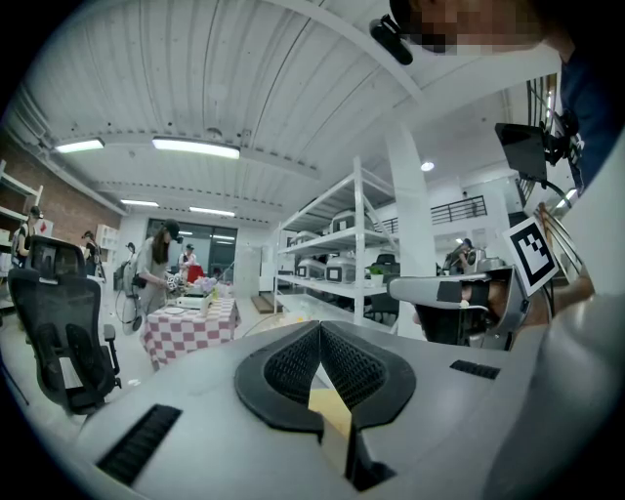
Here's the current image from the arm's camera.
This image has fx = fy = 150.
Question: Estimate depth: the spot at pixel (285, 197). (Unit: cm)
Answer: roughly 367.0 centimeters

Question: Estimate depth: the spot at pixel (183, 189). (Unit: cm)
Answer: roughly 279.0 centimeters

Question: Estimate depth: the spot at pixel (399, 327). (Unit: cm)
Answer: roughly 102.2 centimeters

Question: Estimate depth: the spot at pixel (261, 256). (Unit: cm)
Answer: roughly 505.6 centimeters

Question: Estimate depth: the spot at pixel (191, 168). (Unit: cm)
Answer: roughly 213.5 centimeters

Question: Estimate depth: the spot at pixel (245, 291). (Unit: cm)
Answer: roughly 457.3 centimeters

